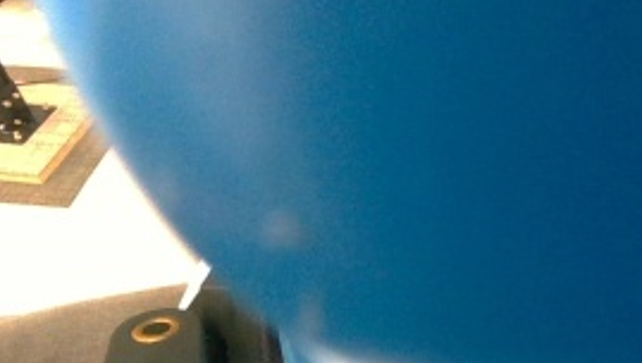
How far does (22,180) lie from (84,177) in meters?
0.19

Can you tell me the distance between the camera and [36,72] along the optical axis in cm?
223.5

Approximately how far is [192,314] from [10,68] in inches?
100.03

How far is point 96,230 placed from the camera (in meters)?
1.55

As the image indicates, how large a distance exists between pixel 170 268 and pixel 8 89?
979mm

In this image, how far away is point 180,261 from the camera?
144.6 centimetres

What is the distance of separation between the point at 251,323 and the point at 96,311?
387 mm

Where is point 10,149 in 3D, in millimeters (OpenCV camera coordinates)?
(-1000, -102, 1826)

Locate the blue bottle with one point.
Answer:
(547, 134)

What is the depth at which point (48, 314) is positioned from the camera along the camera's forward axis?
436mm

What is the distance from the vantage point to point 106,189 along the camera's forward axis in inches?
66.06

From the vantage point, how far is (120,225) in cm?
156.0

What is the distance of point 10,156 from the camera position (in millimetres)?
1797

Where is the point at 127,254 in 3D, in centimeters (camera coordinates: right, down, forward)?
(-51.9, 20.0, 147.8)

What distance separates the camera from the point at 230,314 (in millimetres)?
87
